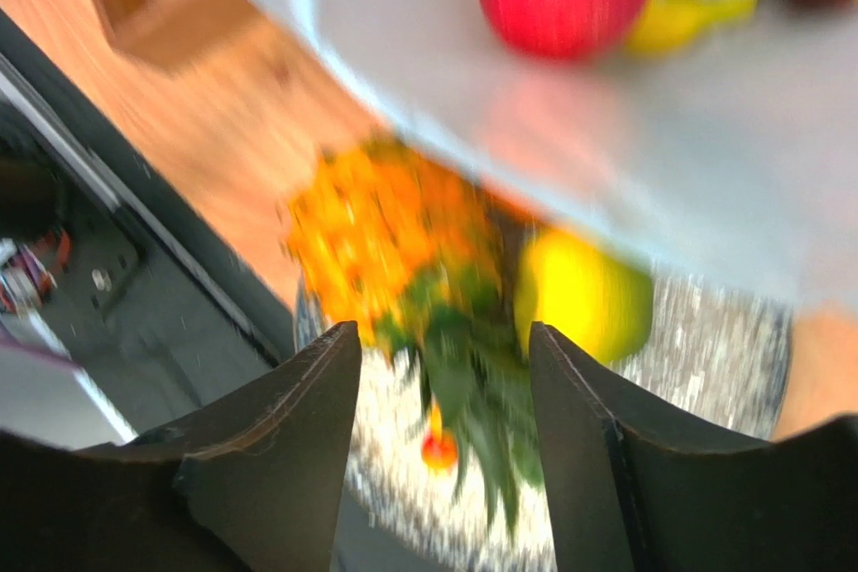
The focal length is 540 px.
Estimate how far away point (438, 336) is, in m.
0.233
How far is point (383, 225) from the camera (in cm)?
22.9
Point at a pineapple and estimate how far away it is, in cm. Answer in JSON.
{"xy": [394, 243], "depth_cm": 22.7}
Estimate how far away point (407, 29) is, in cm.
21.1
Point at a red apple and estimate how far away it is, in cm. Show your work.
Location: (559, 16)
Opposite edges: (486, 17), (635, 17)
Span in pixels = 635 − 486 = 149 px
Real span ≈ 6.2 cm
Depth = focal length × real span ÷ span in pixels = 540 × 6.2 ÷ 149 = 22.5 cm
